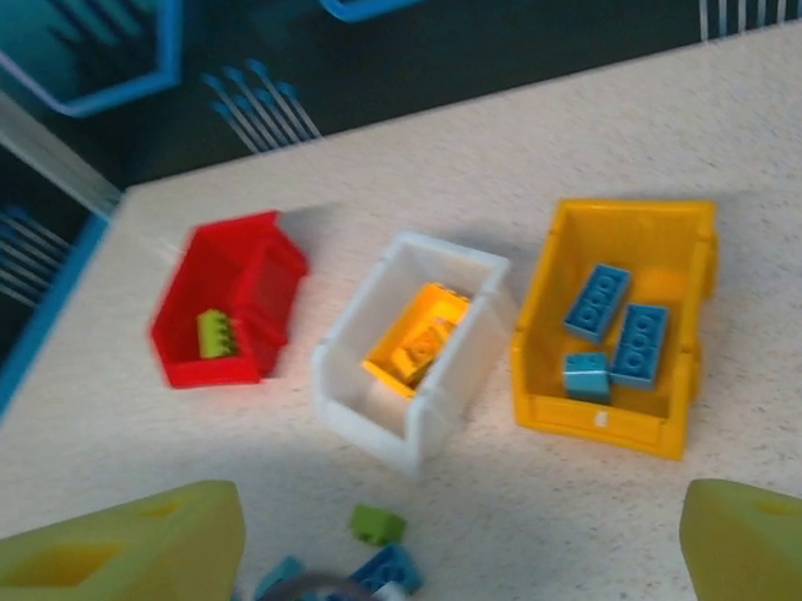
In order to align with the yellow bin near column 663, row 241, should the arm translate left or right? Right, as far as I can tell.
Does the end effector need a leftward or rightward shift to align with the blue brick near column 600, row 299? Right, that's it.
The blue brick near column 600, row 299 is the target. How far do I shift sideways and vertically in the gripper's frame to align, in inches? You'd move 4.7 inches to the right and 5.3 inches down.
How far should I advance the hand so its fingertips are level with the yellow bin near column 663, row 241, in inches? The yellow bin near column 663, row 241 is 13.9 inches ahead.
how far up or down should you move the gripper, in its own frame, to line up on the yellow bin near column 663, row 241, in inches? For the arm to point straight at the yellow bin near column 663, row 241, its up/down shift in the end effector's frame is 3.4 inches down.
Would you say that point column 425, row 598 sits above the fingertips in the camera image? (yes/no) No.
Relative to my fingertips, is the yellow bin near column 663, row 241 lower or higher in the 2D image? The yellow bin near column 663, row 241 is higher in the 2D image.
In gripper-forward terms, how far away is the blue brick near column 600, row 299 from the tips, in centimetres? Approx. 35.0 centimetres.
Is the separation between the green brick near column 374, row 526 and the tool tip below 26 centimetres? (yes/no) no
